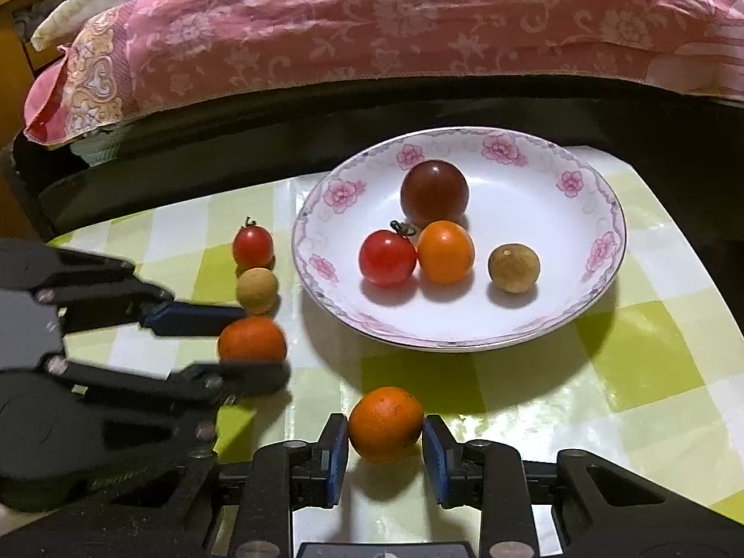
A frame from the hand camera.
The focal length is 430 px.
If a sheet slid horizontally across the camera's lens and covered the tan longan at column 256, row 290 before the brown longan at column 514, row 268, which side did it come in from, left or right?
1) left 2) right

1)

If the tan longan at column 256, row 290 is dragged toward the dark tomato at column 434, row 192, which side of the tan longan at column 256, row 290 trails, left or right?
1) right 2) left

2)

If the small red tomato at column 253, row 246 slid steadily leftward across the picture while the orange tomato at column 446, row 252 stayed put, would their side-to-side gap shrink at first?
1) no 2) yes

1)

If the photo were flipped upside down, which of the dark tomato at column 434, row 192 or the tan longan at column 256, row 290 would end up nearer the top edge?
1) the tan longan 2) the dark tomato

1)

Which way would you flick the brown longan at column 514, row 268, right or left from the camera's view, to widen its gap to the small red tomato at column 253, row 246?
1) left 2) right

2)

